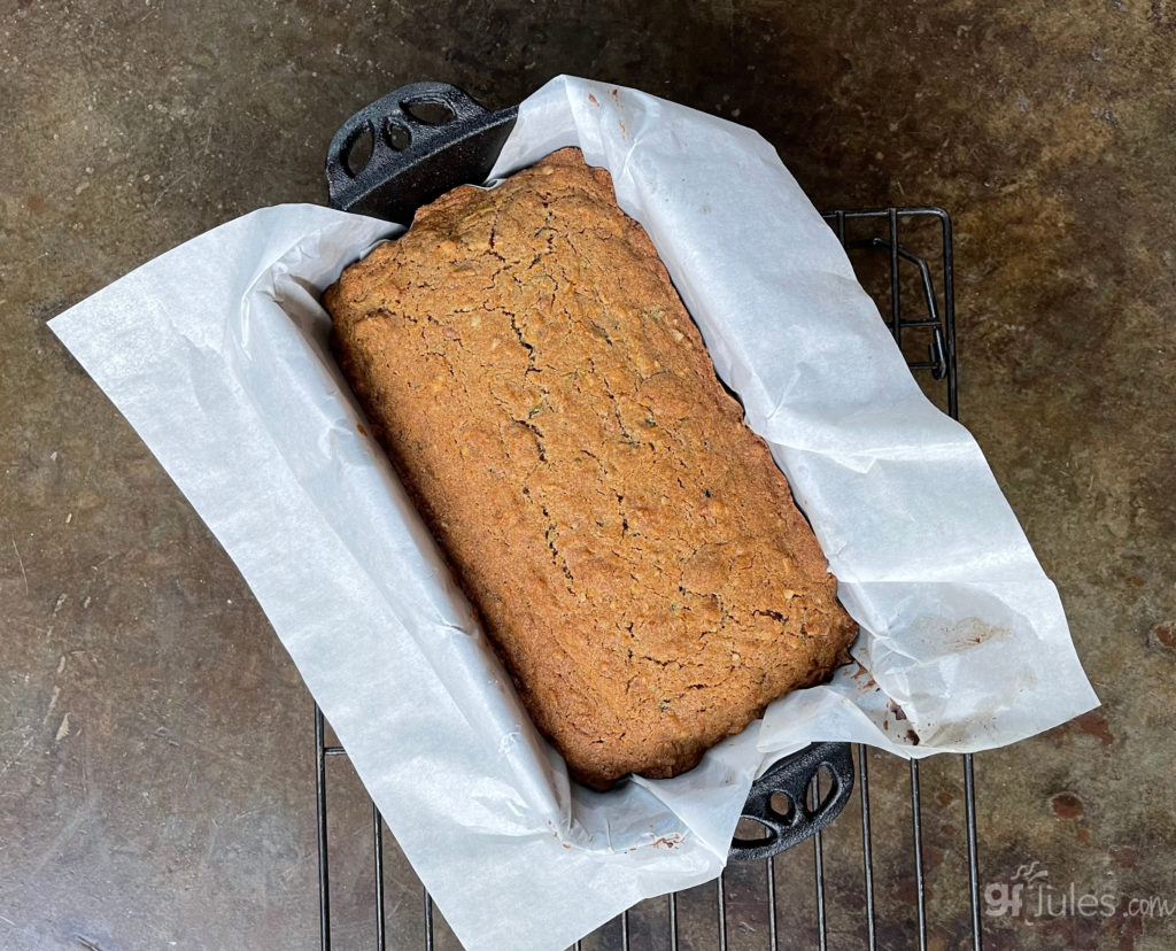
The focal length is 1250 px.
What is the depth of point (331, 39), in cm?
55.6
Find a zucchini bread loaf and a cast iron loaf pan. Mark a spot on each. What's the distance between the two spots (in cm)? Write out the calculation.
Zucchini bread loaf: pixel (587, 469), depth ≈ 42.2 cm
Cast iron loaf pan: pixel (469, 153), depth ≈ 43.8 cm
Gap in the image plane ≈ 11.9 cm
Depth gap = 43.8 - 42.2 = 1.6 cm
Straight-line distance = √(gap in the image plane² + depth gap²) = √(11.9² + 1.6²) = 12.0 cm
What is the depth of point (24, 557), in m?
0.582
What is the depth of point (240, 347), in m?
0.437
